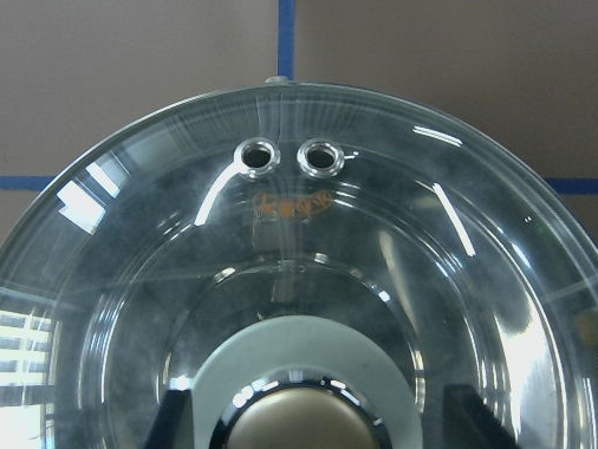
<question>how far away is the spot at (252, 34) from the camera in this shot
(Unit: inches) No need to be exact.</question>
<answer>Around 14 inches.</answer>
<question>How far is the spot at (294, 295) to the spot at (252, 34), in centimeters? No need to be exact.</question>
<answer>Roughly 21 centimeters in a straight line.</answer>
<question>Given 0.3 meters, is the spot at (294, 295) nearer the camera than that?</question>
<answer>Yes</answer>
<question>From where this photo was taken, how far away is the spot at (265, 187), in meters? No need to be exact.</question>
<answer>It's roughly 0.20 meters from the lens.</answer>
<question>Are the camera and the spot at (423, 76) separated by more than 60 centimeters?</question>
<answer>No</answer>
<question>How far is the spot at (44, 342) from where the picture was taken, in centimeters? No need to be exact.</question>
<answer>It's 19 centimeters away.</answer>
